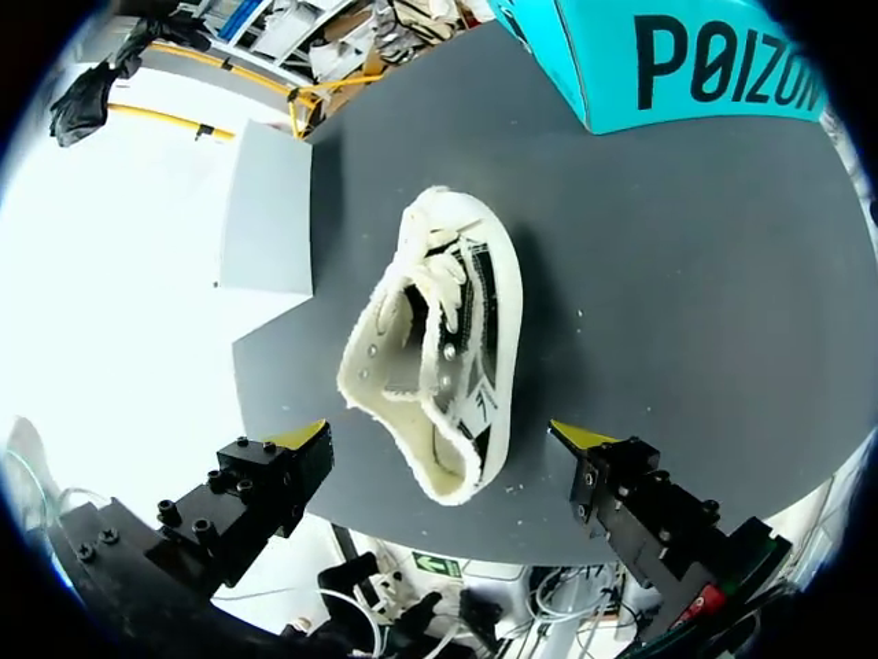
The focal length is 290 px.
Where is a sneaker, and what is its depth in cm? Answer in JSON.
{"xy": [428, 363], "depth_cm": 15.9}
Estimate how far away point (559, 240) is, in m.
0.215
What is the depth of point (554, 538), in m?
0.202
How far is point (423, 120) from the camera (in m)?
0.289
